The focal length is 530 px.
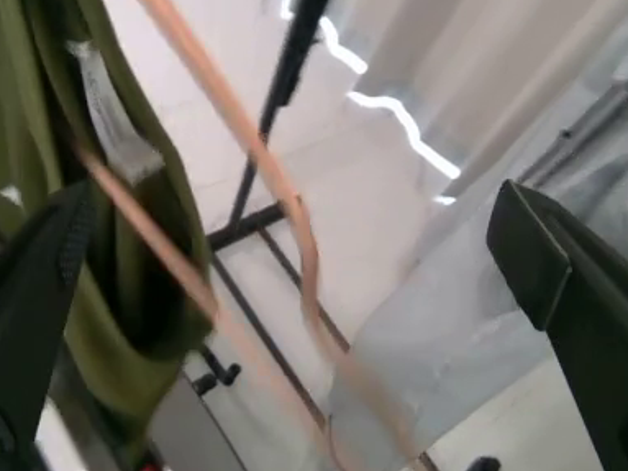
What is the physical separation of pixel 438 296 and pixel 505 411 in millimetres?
719

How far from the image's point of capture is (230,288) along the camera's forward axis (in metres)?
1.20

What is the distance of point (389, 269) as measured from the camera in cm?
136.2

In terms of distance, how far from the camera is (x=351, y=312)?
1.27 m

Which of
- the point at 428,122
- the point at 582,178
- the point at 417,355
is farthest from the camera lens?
the point at 428,122

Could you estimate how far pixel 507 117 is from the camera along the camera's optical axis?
1338 millimetres

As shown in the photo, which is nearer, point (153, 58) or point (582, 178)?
point (582, 178)

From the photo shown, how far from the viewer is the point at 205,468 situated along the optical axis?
0.78m

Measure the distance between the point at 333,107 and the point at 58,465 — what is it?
140.4 centimetres

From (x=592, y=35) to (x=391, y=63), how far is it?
0.55 m

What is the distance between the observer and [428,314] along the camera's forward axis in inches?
26.68

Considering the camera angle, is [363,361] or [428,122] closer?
[363,361]

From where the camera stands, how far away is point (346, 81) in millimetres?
1637

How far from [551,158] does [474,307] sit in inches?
7.01

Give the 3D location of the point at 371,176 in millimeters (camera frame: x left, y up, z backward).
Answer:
(-158, 167, -1490)

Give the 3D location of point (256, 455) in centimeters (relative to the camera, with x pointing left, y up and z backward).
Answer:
(11.3, -43.0, -105.0)

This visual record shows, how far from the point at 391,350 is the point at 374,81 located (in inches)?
42.77

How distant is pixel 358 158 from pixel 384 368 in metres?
0.91

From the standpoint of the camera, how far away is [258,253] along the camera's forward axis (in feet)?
4.16

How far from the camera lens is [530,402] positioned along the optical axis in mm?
1292

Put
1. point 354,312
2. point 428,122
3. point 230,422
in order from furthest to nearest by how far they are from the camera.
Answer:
point 428,122, point 354,312, point 230,422

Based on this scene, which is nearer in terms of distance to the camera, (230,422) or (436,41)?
(230,422)

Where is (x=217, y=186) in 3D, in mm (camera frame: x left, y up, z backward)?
(244, 127, -1323)
